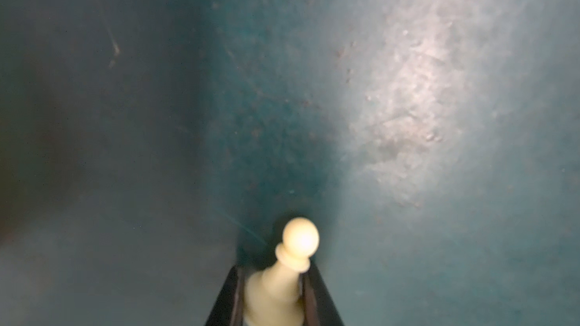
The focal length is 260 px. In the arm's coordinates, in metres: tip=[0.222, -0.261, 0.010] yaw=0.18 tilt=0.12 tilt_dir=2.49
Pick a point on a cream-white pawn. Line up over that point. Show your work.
Cream-white pawn: at (274, 309)
Spot straight below the gripper: (272, 284)
Gap right in the picture ~ 0.001 m
Gap up in the picture ~ 0.002 m
Picture right, in the arm's axes = (cos(yaw), sin(yaw)) = (cos(0.18), sin(0.18)) = (0.984, 0.179)
Picture up, in the arm's axes = (-sin(yaw), cos(yaw)) = (-0.179, 0.984)
Move = gap right * picture right + gap up * picture up = 0.001 * (0.984, 0.179) + 0.002 * (-0.179, 0.984) = (0.001, 0.002) m
New position = tip + move = (0.222, -0.261) + (0.001, 0.002) = (0.223, -0.259) m
Length of the move = sqrt(0.001**2 + 0.002**2) = 0.002 m
Lined up already (within 0.02 m)? 0.002 < 0.02, so yes
